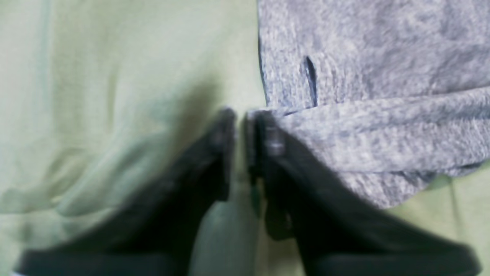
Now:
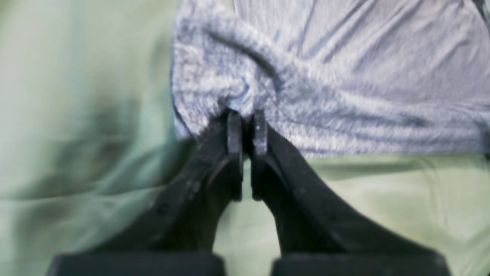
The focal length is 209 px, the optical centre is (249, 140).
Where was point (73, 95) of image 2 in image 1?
[18, 89]
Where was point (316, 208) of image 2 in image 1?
on the gripper
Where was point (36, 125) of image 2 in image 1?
out of view
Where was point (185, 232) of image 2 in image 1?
on the gripper
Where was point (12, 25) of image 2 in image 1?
out of view
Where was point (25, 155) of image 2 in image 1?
out of view
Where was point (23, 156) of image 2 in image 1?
out of view
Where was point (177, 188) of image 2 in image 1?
on the gripper
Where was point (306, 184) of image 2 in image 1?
on the gripper
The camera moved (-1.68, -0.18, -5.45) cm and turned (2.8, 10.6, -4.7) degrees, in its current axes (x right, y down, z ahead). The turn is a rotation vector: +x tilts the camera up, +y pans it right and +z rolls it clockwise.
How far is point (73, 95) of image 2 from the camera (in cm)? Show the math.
In image 1: (18, 89)
Lens distortion: too large to triangulate
Depth by eye ≈ 13.7 cm
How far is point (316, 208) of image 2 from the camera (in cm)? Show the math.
In image 1: it moves with the camera, so can't triangulate
Depth by eye ≈ 6.0 cm
